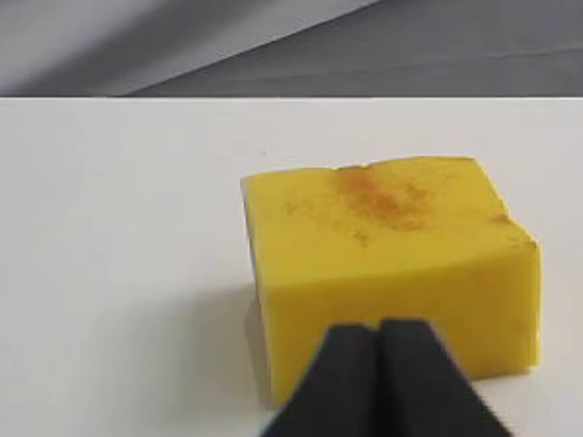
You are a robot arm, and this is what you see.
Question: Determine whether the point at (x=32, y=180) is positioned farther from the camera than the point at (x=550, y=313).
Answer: yes

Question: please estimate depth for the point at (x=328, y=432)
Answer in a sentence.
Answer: Looking through the camera, the point at (x=328, y=432) is about 8.8 cm away.

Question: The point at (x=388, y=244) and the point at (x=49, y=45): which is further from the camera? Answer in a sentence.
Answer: Out of the point at (x=388, y=244) and the point at (x=49, y=45), the one further from the camera is the point at (x=49, y=45).

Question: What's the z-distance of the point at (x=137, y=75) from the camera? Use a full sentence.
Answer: The camera's distance to the point at (x=137, y=75) comes out to 108.8 cm.

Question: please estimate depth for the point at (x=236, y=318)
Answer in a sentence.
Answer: The estimated depth of the point at (x=236, y=318) from the camera is 44.9 cm.

